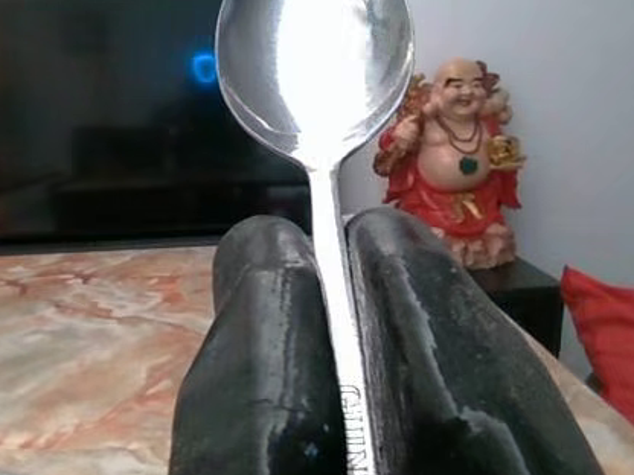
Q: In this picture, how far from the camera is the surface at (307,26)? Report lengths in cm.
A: approx. 12.0 cm
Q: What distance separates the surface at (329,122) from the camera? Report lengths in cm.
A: approx. 11.8 cm
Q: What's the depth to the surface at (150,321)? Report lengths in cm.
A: approx. 66.1 cm
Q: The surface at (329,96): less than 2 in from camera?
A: no
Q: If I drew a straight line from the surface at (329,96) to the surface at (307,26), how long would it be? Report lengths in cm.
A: approx. 1.4 cm
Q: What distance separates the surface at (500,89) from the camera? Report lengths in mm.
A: approx. 1451 mm
